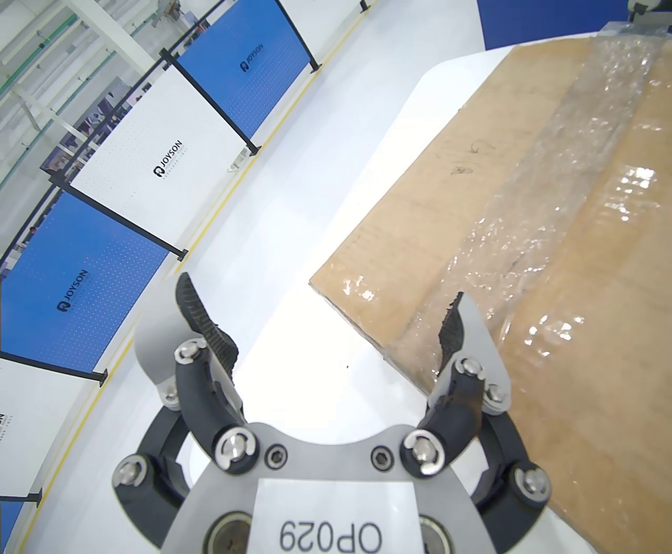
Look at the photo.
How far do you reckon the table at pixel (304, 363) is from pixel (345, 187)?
145.0 centimetres
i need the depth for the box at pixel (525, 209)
15.2 centimetres
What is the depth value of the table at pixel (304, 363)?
37.3 centimetres
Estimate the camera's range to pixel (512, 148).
17.6 centimetres
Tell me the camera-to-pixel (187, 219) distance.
251.4 centimetres
